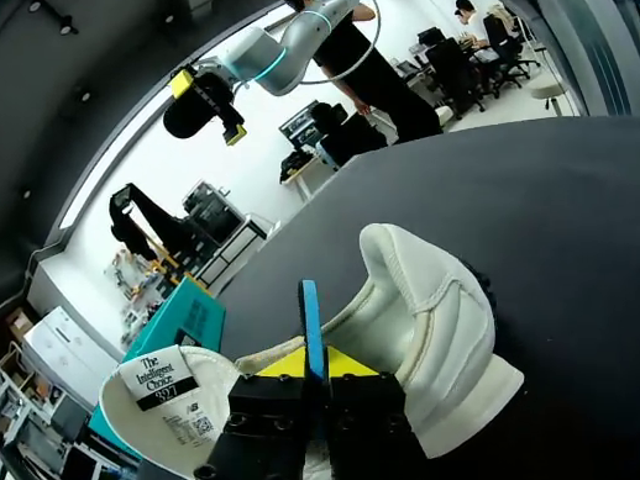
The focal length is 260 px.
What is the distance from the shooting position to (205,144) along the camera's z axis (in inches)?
107.57

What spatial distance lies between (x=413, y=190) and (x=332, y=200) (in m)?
0.32

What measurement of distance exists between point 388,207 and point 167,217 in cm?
220.7

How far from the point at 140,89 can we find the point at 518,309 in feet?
11.29

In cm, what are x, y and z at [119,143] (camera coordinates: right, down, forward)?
(-226.9, -112.2, 216.7)

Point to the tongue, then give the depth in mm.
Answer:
[173,405], 102 mm

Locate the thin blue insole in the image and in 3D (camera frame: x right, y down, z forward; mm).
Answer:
(310, 318), at (-4, 35, 113)

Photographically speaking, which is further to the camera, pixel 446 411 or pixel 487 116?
pixel 487 116

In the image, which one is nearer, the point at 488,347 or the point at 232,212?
the point at 488,347

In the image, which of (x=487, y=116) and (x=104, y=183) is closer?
(x=487, y=116)

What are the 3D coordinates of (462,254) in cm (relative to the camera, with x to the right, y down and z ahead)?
(13.6, 1.3, 22.2)

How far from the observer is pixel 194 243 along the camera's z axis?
7.870 feet

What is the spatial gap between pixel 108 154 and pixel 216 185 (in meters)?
1.43

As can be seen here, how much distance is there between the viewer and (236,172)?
9.411 ft

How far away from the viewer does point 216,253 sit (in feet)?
8.20

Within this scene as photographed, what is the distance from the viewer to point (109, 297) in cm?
267.1

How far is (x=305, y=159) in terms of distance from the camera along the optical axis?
2765 mm

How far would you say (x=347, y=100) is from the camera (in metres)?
3.06

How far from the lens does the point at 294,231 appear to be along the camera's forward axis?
740mm
